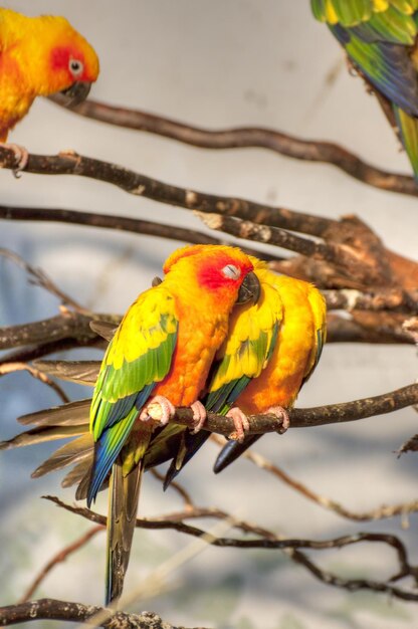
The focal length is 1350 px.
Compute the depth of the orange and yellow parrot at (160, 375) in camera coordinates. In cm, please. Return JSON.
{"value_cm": 102.2}
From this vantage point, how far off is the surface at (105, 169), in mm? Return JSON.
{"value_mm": 1204}
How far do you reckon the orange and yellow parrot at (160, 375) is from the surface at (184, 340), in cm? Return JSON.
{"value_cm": 3.2}
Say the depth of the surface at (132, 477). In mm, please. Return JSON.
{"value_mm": 1069}
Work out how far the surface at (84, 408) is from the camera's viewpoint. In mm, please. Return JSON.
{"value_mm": 1070}
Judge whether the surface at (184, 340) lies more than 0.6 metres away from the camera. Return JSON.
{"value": true}
